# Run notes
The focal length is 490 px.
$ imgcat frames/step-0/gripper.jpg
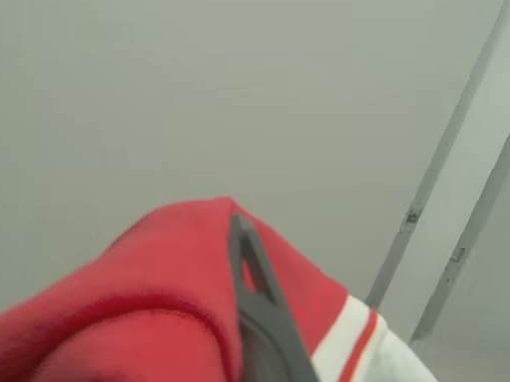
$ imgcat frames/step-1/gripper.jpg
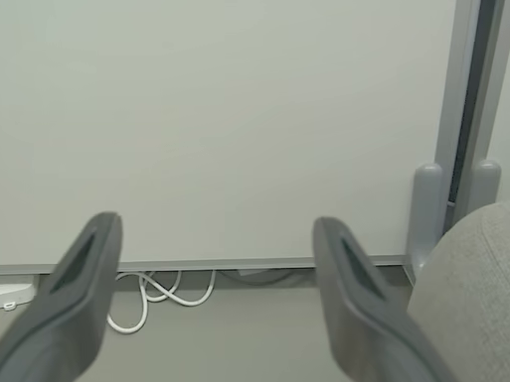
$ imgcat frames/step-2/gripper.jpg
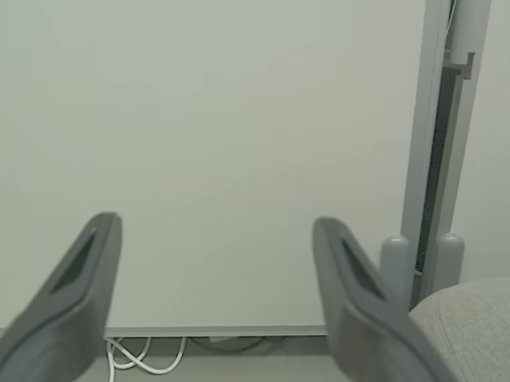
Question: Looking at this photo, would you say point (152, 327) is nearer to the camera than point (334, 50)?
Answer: no

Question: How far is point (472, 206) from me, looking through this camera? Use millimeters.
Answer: approx. 720 millimetres

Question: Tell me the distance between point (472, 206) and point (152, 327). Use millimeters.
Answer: approx. 527 millimetres

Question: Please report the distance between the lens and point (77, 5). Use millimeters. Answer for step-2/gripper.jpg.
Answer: approx. 595 millimetres

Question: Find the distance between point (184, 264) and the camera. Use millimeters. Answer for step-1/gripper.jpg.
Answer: approx. 810 millimetres

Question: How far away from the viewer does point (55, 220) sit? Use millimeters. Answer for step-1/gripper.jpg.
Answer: approx. 771 millimetres

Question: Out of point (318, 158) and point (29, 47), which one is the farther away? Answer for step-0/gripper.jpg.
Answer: point (318, 158)

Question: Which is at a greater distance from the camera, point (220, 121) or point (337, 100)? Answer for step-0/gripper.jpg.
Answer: point (337, 100)

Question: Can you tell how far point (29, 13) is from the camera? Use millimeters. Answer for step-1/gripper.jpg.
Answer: approx. 618 millimetres

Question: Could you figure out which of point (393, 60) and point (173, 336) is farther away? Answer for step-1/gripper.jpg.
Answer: point (173, 336)

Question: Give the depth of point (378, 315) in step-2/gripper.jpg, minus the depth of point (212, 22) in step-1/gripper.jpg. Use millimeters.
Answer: -542 millimetres

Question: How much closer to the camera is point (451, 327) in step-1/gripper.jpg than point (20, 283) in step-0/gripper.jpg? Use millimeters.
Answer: 215 millimetres

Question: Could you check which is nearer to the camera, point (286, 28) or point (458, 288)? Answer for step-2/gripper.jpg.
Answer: point (458, 288)

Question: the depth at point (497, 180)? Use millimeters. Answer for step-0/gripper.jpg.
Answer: approx. 1092 millimetres

